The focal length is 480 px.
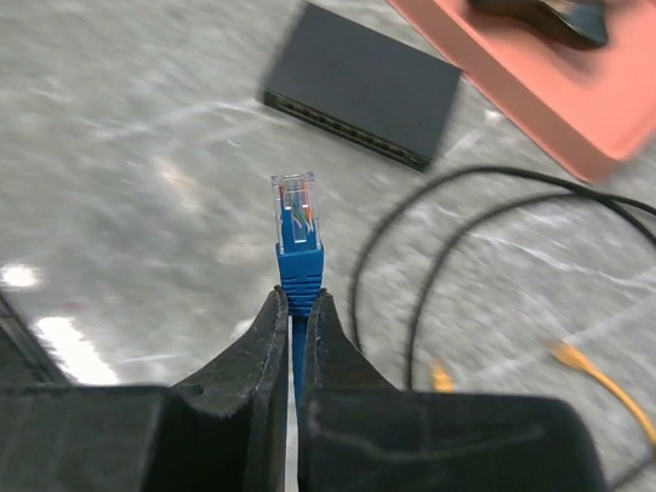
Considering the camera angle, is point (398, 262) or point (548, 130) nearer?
point (398, 262)

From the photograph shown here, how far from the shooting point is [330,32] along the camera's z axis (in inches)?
16.34

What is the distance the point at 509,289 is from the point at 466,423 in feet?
1.309

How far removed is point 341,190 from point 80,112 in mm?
223

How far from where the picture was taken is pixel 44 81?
15.14 inches

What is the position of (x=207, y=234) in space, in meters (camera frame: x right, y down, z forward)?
(-0.094, -0.009, 0.373)

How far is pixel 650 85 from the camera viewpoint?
475 millimetres

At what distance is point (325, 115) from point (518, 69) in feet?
0.661

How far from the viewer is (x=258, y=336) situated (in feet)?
0.342

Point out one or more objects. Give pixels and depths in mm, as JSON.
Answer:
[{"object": "switch", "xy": [360, 78], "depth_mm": 407}]

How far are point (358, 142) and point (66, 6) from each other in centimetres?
28.1

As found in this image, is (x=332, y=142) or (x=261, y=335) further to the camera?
(x=332, y=142)

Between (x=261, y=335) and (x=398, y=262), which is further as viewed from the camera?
(x=398, y=262)

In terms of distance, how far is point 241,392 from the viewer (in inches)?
2.95

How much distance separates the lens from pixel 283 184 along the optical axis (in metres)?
0.128

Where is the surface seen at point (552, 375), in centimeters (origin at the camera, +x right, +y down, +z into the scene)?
(18.2, 10.5, 38.9)

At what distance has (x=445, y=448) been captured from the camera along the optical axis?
1.25 inches

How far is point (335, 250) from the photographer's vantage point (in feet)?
1.270
